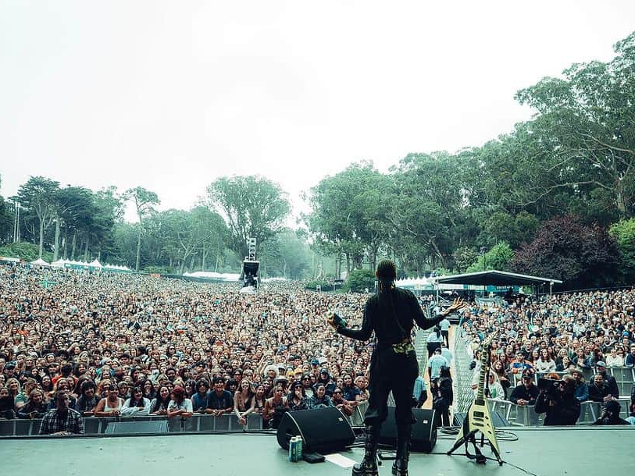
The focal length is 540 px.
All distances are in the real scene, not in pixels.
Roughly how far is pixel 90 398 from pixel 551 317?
15796mm

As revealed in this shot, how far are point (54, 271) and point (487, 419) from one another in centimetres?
3561

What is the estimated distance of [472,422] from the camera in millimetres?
3955

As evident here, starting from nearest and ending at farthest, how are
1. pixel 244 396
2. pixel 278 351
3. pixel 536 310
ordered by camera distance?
pixel 244 396
pixel 278 351
pixel 536 310

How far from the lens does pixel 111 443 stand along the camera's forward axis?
4420mm

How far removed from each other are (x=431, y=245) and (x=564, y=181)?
506 inches

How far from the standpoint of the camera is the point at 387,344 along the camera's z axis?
362cm

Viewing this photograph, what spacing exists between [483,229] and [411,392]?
36970 mm

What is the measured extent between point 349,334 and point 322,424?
0.96 metres

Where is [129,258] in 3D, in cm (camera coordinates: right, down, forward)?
(-2659, 297, 7844)

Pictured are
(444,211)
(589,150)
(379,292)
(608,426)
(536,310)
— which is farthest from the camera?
(444,211)

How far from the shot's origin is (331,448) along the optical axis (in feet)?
13.4

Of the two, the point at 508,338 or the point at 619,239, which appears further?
the point at 619,239

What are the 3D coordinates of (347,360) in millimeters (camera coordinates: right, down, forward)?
(614, 2437, 10752)

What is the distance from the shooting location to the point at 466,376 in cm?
1235

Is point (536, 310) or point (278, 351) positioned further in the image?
point (536, 310)

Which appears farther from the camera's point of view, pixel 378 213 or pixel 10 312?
pixel 378 213

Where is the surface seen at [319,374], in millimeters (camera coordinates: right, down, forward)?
(28, 2000, 7932)

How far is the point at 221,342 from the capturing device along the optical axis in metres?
12.9

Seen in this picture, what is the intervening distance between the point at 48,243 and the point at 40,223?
8095 millimetres

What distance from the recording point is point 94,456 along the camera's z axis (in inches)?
158

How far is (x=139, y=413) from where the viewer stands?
21.6 feet

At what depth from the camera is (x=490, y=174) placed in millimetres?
37375
